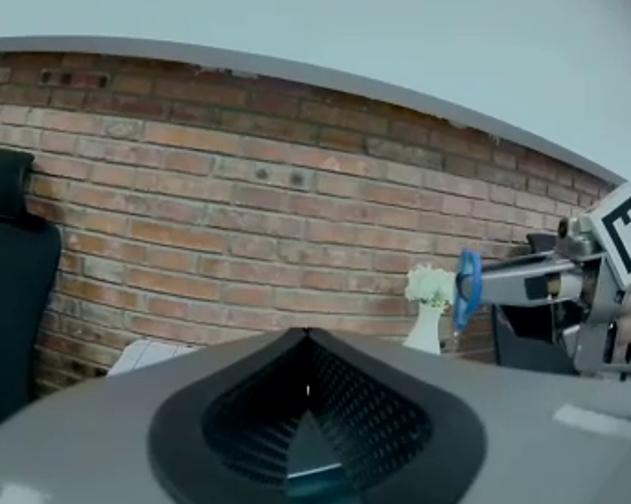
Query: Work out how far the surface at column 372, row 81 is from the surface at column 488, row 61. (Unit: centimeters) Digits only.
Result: 36.0
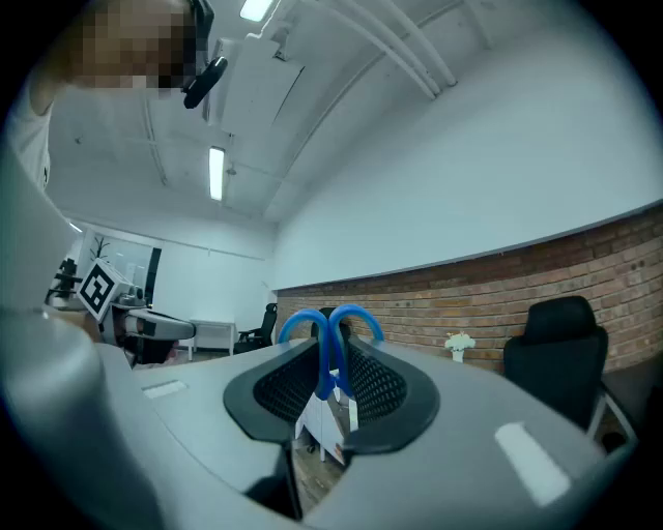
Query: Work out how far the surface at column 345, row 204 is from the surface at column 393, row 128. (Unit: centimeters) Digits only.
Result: 89.4
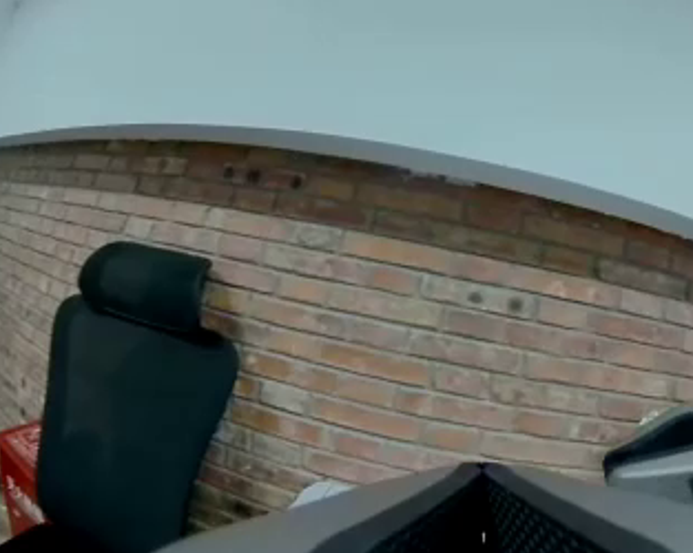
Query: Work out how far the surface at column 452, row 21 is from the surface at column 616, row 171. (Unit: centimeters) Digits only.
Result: 46.7
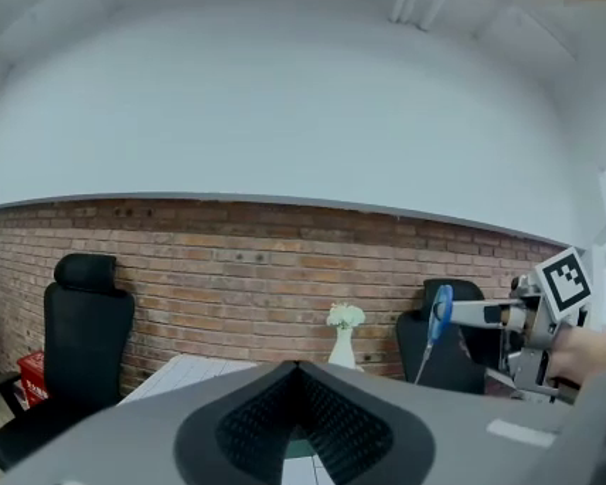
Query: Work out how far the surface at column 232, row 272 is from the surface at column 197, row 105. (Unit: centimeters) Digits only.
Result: 74.4
